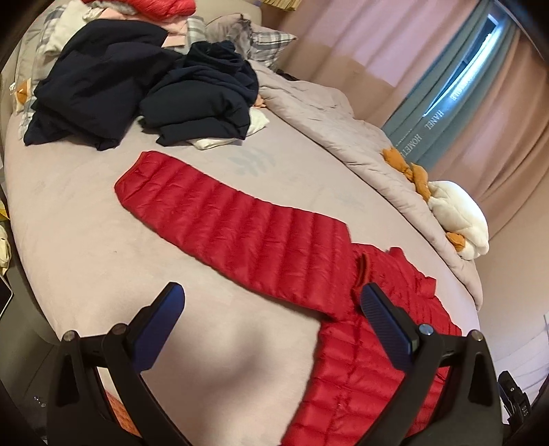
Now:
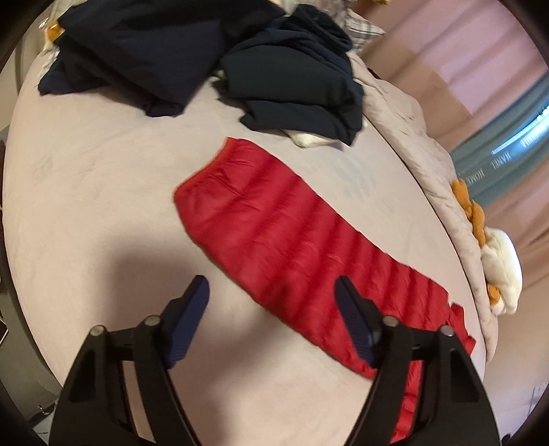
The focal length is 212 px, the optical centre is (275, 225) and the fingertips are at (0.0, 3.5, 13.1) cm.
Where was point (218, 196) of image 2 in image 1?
[135, 181]
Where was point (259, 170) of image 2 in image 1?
[159, 164]
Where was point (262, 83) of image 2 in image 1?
[166, 113]
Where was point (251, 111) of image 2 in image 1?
[162, 134]
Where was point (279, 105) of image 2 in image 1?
[181, 124]
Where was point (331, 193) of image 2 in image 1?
[222, 173]
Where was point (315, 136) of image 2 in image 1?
[212, 139]
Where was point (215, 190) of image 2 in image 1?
[134, 179]
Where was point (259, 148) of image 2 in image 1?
[161, 153]
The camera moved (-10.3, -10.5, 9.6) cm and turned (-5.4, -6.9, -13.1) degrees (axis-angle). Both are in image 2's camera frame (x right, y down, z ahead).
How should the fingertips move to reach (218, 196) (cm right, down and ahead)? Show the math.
Match in image 1: (135, 181)
Lens distortion: too large to triangulate
Depth by eye ≈ 17.5 cm
Right of the camera ≈ -4.9 cm
Down from the camera ≈ -2.5 cm
From the fingertips = (right, down, depth) - fingertips = (-4.9, -2.5, 17.5) - (0.0, 3.5, 13.1) = (-4.9, -6.0, 4.4) cm
Would closing now pinch that exact spot? no
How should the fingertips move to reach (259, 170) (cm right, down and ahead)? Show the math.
Match in image 1: (159, 164)
Lens distortion: too large to triangulate
Depth by eye ≈ 20.4 cm
Right of the camera ≈ -1.5 cm
Down from the camera ≈ -5.5 cm
From the fingertips = (right, down, depth) - fingertips = (-1.5, -5.5, 20.4) - (0.0, 3.5, 13.1) = (-1.5, -9.0, 7.3) cm
Would closing now pinch that exact spot? no
